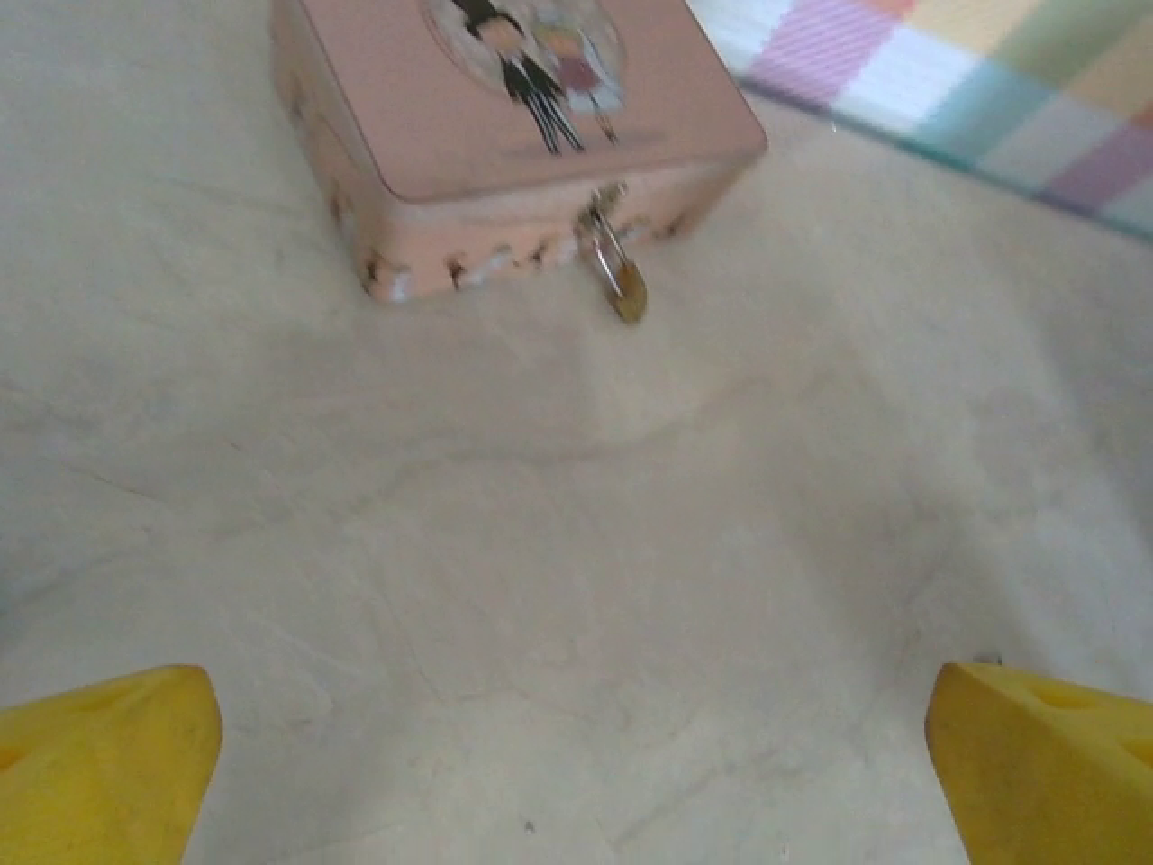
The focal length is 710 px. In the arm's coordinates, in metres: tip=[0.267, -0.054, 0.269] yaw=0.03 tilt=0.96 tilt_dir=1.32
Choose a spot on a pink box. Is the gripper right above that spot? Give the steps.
Pink box: pixel (478, 134)
Spot straight below the gripper: (352, 753)
Gap right in the image ~ 0.015 m
Gap up in the image ~ 0.273 m
Image right, in the arm's axes = (cos(yaw), sin(yaw)) = (cos(0.03), sin(0.03)) = (1.000, 0.030)
Image up, in the arm's axes = (-sin(yaw), cos(yaw)) = (-0.030, 1.000)
Move = gap right * image right + gap up * image up = 0.015 * (1.000, 0.030) + 0.273 * (-0.030, 1.000) = (0.007, 0.273) m
Goal = tip + move = (0.267, -0.054) + (0.007, 0.273) = (0.274, 0.219) m
Distance to move = sqrt(0.007**2 + 0.273**2) = 0.273 m
Lined up (within 0.02 m)? 0.273 >= 0.02, so no
